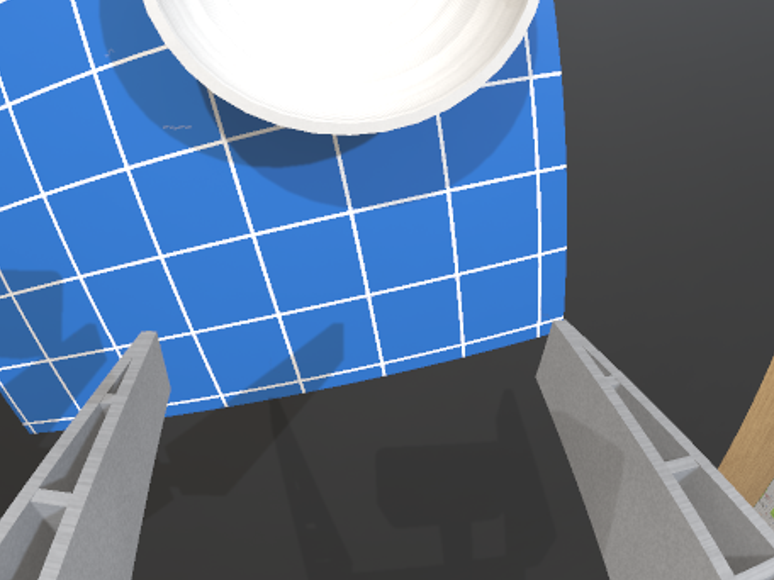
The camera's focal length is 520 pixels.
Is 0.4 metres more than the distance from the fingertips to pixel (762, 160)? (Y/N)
Y.
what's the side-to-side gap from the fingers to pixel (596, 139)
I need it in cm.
My estimate is 8.8 centimetres right.
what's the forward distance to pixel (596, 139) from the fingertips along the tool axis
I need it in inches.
Around 2.8 inches forward.
